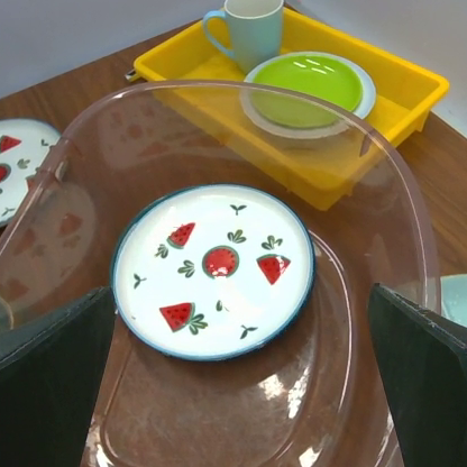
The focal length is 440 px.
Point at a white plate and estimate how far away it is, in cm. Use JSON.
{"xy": [213, 264], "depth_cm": 46.4}
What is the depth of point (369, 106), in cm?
57.1
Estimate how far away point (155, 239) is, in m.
0.493
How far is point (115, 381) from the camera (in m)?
0.440
